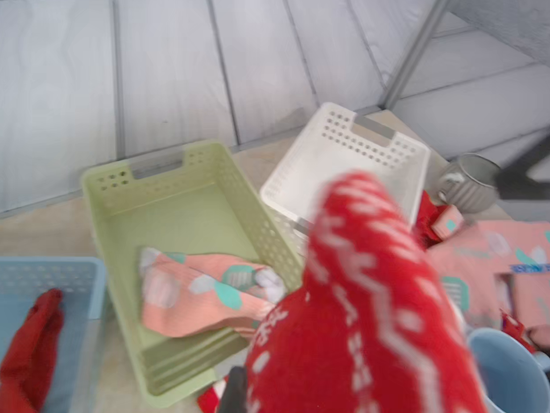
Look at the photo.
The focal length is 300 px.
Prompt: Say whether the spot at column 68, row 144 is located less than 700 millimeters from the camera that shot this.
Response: Yes

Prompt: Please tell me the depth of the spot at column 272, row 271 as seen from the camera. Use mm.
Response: The camera is 401 millimeters from the spot at column 272, row 271.

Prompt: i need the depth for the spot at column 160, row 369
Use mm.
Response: The depth is 328 millimeters.

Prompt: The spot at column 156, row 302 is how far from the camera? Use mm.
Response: Maybe 350 millimeters.

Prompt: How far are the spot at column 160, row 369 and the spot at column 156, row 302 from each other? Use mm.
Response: That's roughly 69 millimeters.

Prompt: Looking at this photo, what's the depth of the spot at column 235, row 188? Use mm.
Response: That's 455 millimeters.

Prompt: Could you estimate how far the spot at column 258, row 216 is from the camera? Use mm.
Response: 415 millimeters.

